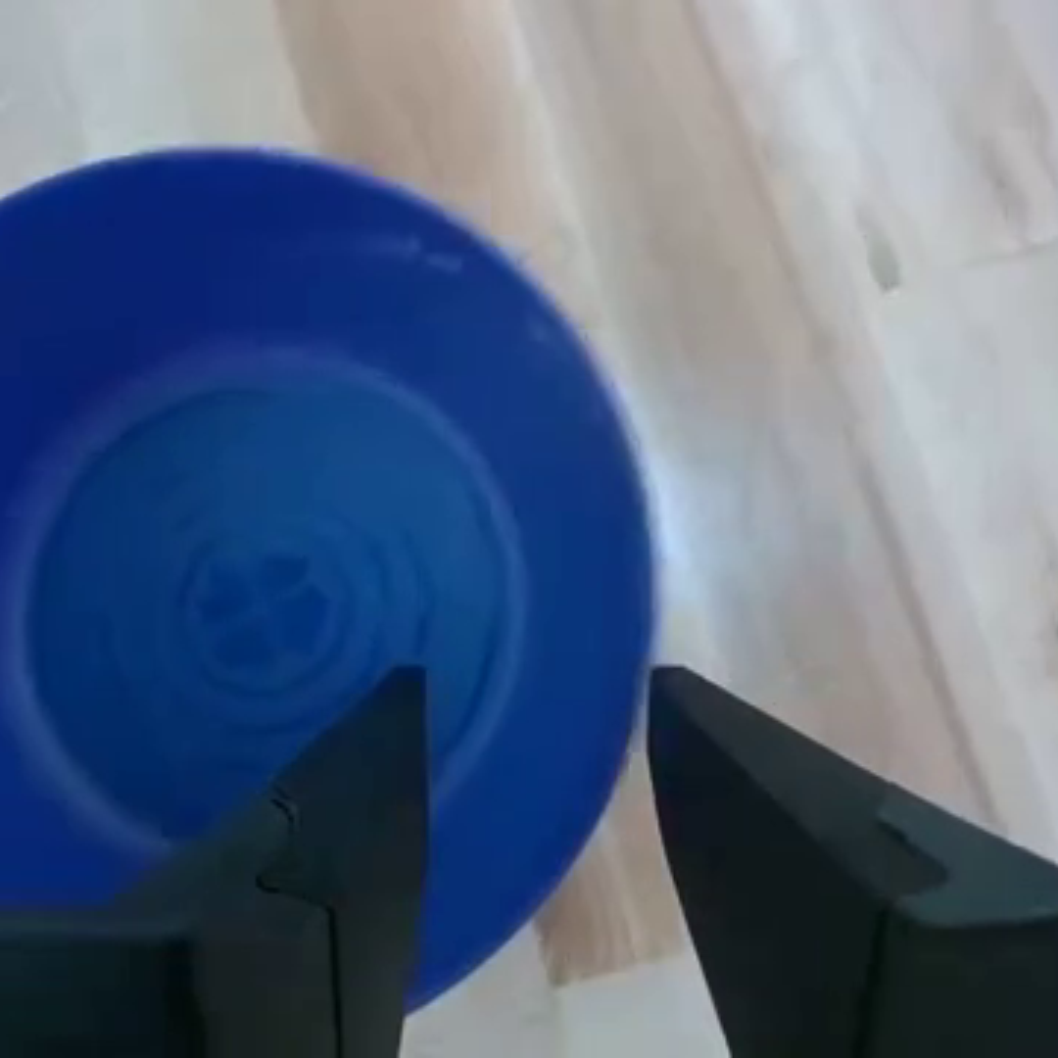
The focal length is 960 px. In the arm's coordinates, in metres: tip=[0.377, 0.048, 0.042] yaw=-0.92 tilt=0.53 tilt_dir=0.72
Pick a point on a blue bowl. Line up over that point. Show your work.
Blue bowl: pixel (198, 468)
Where the gripper would land: (527, 695)
Gap right in the picture ≈ -0.055 m
Gap up in the picture ≈ 0.037 m
Picture right, in the arm's axes = (cos(yaw), sin(yaw)) = (cos(-0.92), sin(-0.92)) = (0.606, -0.796)
Picture up, in the arm's axes = (-sin(yaw), cos(yaw)) = (0.796, 0.606)
Move = gap right × picture right + gap up × picture up = -0.055 × (0.606, -0.796) + 0.037 × (0.796, 0.606) = (-0.004, 0.066) m
Goal = tip + move = (0.377, 0.048) + (-0.004, 0.066) = (0.373, 0.114) m
Length of the move = √((-0.004)² + 0.066²) = 0.066 m
Lined up before the move (within 0.02 m)? 0.066 ≥ 0.02, so no
